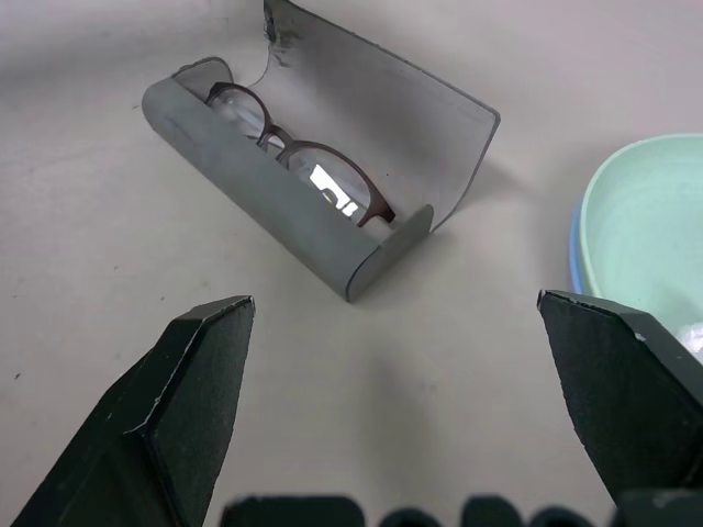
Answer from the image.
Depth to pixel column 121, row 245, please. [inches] about 6.4 in
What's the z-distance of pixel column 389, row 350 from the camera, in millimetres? about 145 mm
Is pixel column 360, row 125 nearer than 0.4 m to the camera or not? yep
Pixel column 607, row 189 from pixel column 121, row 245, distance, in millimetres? about 188 mm
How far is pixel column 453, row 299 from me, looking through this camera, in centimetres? about 15.8 cm
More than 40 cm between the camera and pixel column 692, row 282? nope
